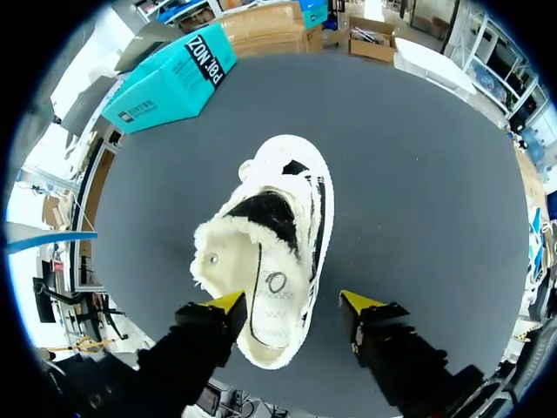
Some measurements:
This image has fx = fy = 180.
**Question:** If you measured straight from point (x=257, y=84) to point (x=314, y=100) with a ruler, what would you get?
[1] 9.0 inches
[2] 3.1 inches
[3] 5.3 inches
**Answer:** [3] 5.3 inches

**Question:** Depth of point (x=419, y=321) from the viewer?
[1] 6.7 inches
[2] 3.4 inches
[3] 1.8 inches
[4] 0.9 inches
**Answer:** [1] 6.7 inches

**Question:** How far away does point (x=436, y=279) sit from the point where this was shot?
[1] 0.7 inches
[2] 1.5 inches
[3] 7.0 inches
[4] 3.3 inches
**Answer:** [3] 7.0 inches

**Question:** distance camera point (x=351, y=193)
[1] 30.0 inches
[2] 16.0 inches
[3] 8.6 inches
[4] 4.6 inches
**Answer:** [3] 8.6 inches

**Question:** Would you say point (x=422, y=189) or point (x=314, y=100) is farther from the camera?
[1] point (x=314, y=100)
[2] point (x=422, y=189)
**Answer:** [1] point (x=314, y=100)

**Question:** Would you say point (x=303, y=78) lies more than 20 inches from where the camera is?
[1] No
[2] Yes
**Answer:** [1] No

